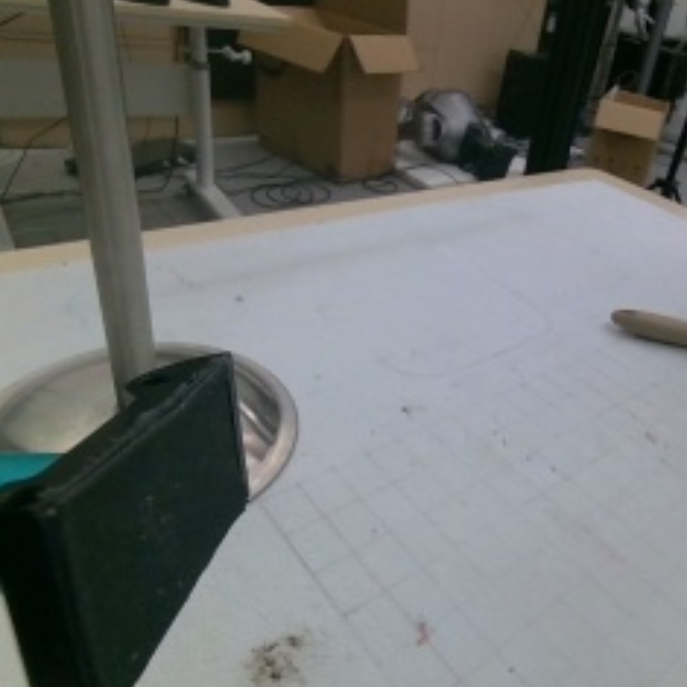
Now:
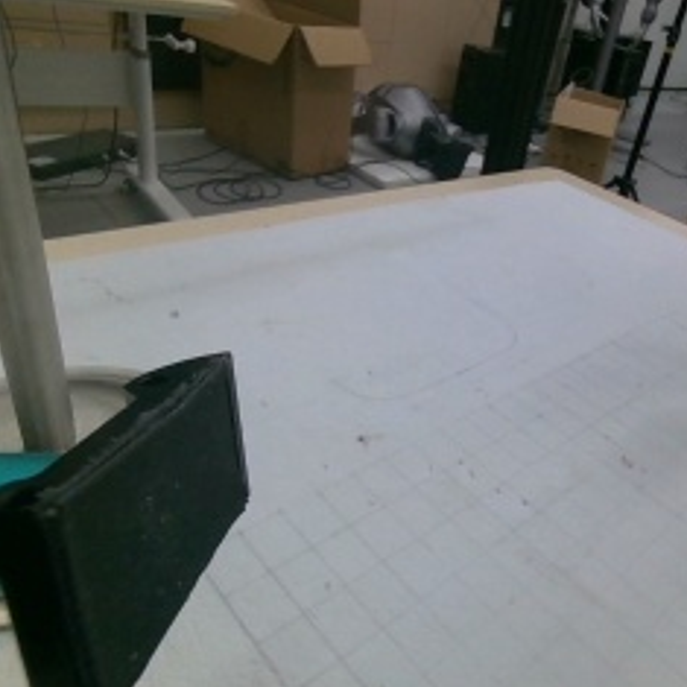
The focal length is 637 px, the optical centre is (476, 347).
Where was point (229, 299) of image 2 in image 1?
[287, 286]
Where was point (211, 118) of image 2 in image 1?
[265, 125]
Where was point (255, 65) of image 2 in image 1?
[306, 74]
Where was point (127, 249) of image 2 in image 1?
[196, 242]
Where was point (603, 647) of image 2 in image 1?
[620, 594]
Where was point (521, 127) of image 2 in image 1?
[564, 130]
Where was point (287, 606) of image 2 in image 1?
[339, 545]
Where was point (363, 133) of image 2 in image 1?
[409, 138]
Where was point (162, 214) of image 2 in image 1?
[218, 216]
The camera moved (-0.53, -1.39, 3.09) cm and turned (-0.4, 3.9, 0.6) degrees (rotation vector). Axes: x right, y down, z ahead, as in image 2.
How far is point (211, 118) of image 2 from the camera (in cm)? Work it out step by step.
Match in image 1: (265, 125)
Lens distortion: small
With the camera's turn undone = (265, 125) rotated by (0.4, -3.9, -0.6) degrees = (213, 117)
Parallax in x = 213 - 211 = 2 px, too small to triangulate
Depth by eye ~ 237.6 cm
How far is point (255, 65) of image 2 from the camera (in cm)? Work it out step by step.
Match in image 1: (306, 74)
Lens distortion: small
With the camera's turn undone = (306, 74) rotated by (0.4, -3.9, -0.6) degrees = (255, 65)
Parallax in x = 255 - 255 = 0 px, too small to triangulate
Depth by eye ~ 213.1 cm
